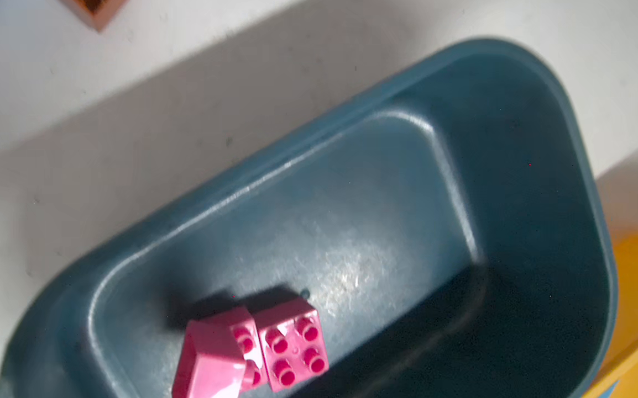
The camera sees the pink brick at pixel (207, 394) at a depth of 12.9 cm.
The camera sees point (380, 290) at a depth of 22.6 cm.
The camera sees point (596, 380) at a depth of 20.8 cm.
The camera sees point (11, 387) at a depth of 9.3 cm.
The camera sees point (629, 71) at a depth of 30.4 cm.
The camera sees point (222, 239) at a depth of 18.2 cm.
